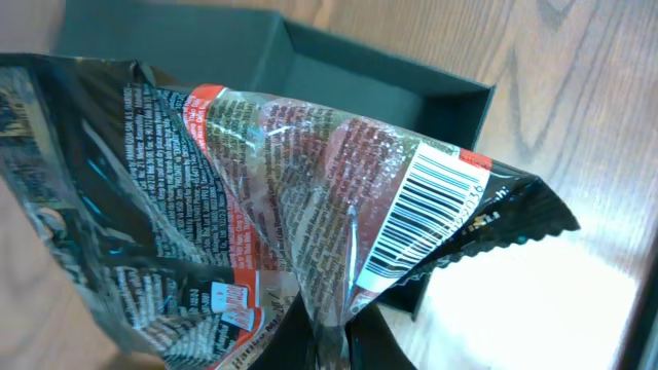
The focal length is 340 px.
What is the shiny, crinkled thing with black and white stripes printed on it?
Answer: It is a plastic wrapper or packet with a barcode.
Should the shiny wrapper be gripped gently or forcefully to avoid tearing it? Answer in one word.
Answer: Gently
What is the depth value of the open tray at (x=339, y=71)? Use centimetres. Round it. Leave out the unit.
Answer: 33
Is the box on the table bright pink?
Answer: No, it's dark green.
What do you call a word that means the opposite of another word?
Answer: An antonym
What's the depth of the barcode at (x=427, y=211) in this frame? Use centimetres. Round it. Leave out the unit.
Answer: 6
